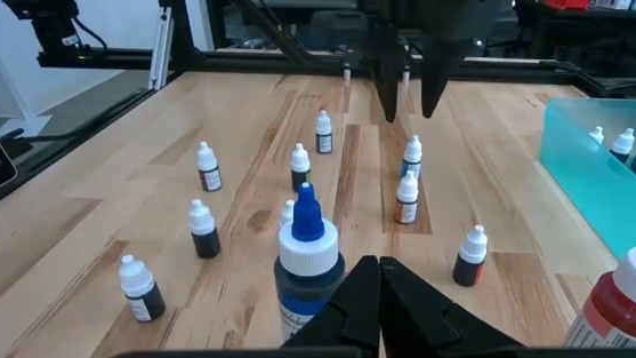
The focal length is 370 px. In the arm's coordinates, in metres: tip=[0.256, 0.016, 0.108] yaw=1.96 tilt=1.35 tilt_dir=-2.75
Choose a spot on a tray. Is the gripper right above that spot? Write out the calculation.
Tray: at (614, 172)
Where the gripper would land: below the image
Gap right in the image ≈ 0.204 m
Gap up in the image ≈ 0.184 m
Image right, in the arm's axes = (cos(yaw), sin(yaw)) = (cos(1.96), sin(1.96)) = (-0.379, 0.925)
Image up, in the arm's axes = (-sin(yaw), cos(yaw)) = (-0.925, -0.379)
Move = gap right × image right + gap up × image up = 0.204 × (-0.379, 0.925) + 0.184 × (-0.925, -0.379) = (-0.248, 0.119) m
Goal = tip + move = (0.256, 0.016) + (-0.248, 0.119) = (0.008, 0.135) m
Distance to move = √((-0.248)² + 0.119²) = 0.275 m
Lined up (within 0.02 m)? 0.275 ≥ 0.02, so no
